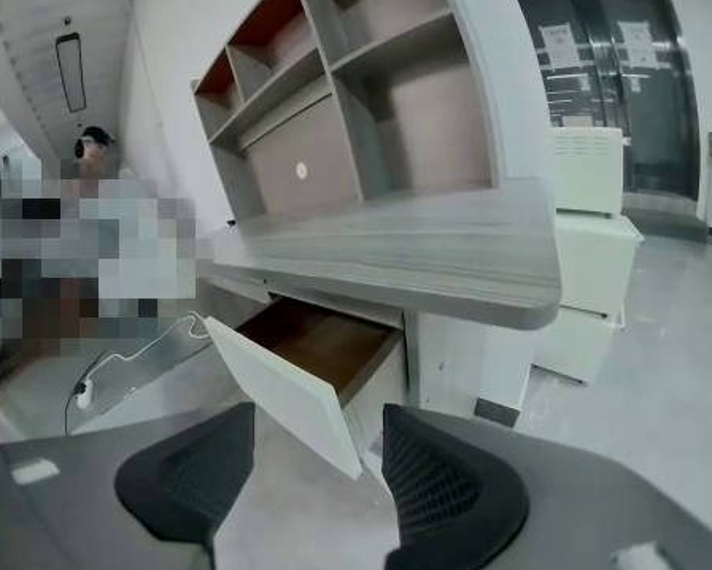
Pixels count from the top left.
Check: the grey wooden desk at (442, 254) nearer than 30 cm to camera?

yes

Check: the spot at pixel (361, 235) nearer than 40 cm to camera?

yes

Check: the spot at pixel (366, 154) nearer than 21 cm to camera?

no

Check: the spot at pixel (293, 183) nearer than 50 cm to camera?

no

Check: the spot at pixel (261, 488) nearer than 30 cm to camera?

no

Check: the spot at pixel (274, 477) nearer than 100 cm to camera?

yes

